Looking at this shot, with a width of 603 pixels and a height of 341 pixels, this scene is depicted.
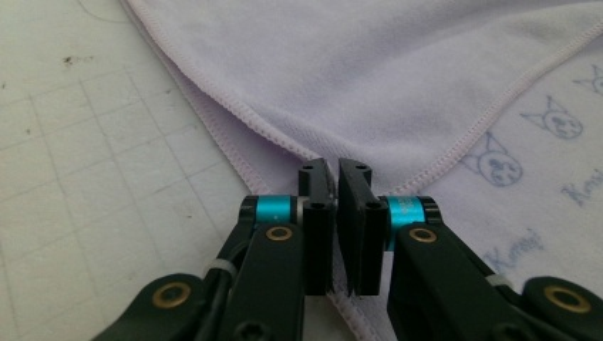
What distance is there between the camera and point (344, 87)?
0.478 feet

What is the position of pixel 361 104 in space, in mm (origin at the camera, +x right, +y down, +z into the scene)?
(27, -30, 138)

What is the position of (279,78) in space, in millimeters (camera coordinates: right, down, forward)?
(-10, -42, 141)

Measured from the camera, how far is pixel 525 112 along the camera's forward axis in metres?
0.160

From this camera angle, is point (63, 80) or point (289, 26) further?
point (289, 26)

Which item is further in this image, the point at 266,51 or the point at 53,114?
the point at 266,51

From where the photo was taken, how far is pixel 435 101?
149mm

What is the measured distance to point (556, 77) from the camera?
180 millimetres

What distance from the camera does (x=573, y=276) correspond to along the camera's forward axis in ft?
0.371

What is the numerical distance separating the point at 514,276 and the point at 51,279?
0.509 feet

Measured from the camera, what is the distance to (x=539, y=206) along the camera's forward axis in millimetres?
129

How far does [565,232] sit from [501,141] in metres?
0.047

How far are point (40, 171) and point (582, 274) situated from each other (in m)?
0.205

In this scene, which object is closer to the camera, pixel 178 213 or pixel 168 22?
pixel 178 213

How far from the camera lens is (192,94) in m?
0.139

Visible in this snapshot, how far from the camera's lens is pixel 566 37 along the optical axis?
0.196m

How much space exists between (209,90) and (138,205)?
53mm
